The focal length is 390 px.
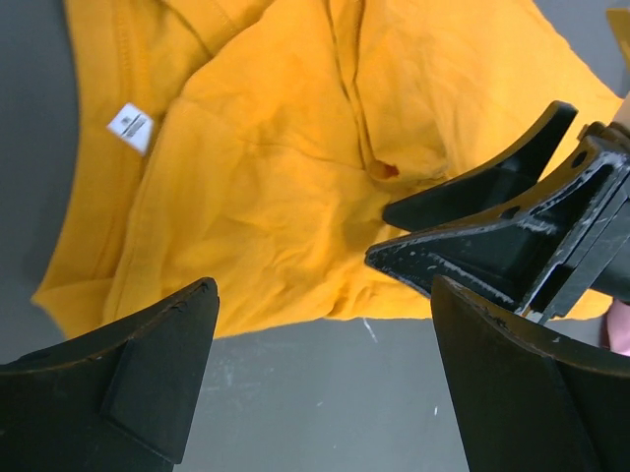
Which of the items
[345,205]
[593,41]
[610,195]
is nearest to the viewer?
[610,195]

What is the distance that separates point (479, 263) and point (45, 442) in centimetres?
17.9

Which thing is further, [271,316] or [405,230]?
[405,230]

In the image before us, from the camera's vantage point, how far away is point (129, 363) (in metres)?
0.083

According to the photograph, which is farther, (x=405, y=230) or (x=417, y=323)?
(x=417, y=323)

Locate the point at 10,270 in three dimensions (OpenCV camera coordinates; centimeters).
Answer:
(-12.3, 1.4, 15.1)

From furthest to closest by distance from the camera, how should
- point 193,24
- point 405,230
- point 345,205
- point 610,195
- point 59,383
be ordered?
point 405,230 > point 345,205 > point 193,24 > point 610,195 > point 59,383

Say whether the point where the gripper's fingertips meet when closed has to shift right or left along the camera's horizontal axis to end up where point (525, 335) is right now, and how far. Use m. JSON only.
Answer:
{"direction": "right", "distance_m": 0.046}

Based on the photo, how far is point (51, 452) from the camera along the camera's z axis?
6.4 cm

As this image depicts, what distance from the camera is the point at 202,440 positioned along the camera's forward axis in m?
0.210

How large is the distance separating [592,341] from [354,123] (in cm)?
57.3

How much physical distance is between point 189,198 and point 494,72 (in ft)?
0.993

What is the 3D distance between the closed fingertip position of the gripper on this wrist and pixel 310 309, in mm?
76

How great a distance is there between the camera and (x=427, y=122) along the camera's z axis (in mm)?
251

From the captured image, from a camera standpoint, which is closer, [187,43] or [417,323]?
[187,43]

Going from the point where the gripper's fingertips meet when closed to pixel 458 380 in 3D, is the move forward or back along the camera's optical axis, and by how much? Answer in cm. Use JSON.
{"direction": "back", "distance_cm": 3.2}

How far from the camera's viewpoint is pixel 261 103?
0.653 feet

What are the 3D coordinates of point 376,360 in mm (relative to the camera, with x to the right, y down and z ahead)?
(43, 93, 290)

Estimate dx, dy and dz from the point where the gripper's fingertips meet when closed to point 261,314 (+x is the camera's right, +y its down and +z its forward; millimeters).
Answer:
(-30, 20, 44)

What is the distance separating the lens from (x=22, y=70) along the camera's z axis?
0.147 m

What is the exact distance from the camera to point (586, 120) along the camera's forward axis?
1.555 ft

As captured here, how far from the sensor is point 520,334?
8.7cm

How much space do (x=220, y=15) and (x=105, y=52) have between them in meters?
0.058

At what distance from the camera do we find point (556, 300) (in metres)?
0.179

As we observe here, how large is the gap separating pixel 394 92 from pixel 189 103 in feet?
0.426

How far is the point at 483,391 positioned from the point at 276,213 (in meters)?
0.130

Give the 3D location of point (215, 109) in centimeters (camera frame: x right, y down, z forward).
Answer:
(-4.9, -5.9, 17.8)
